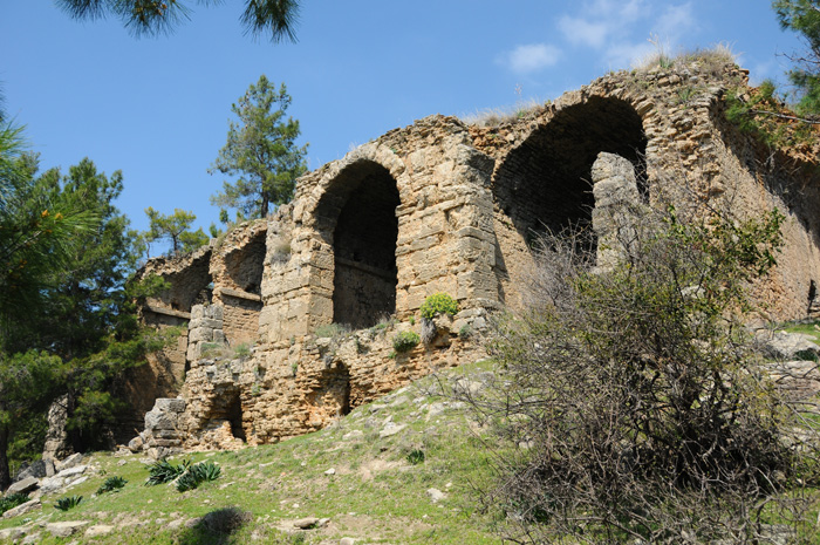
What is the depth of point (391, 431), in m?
8.93
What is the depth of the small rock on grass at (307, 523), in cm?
667.2
